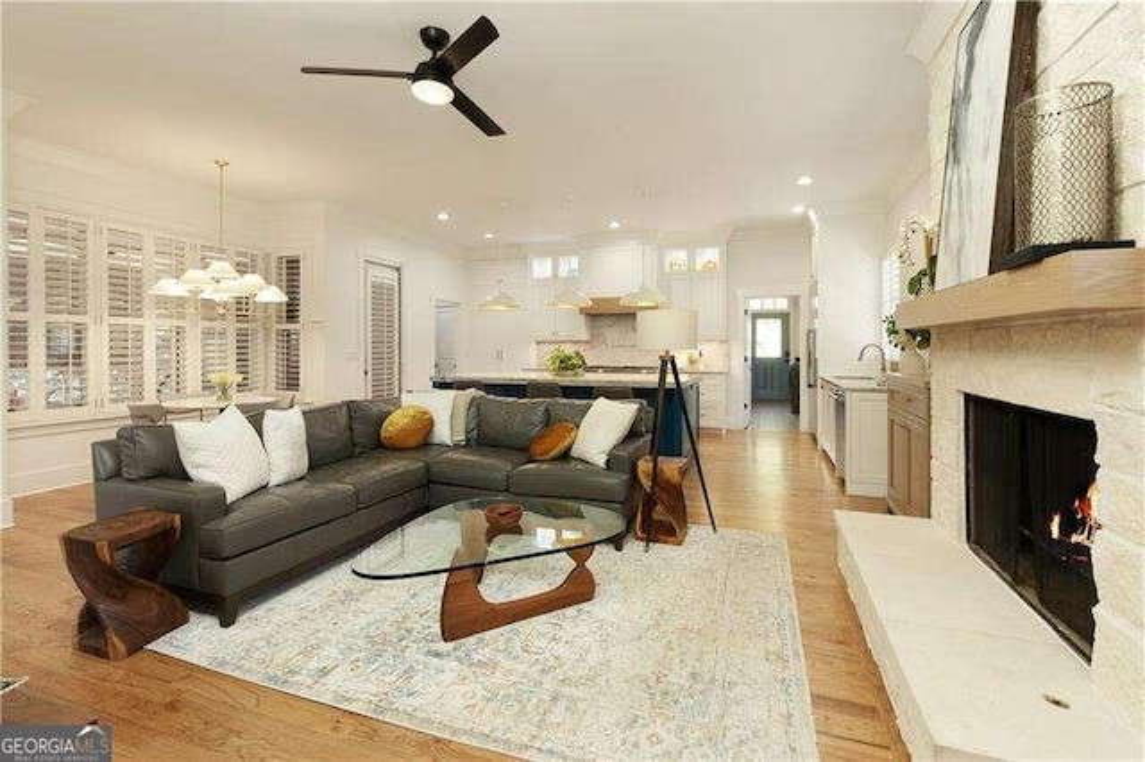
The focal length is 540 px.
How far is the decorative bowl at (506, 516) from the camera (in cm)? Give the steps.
Opposite edges: (484, 513), (522, 513)
Actual span ≈ 18.9 cm
Span in the image = 522 - 484 = 38 px
Depth = focal length * actual span / span in the image = 540 * 18.9 / 38 = 268.6 cm
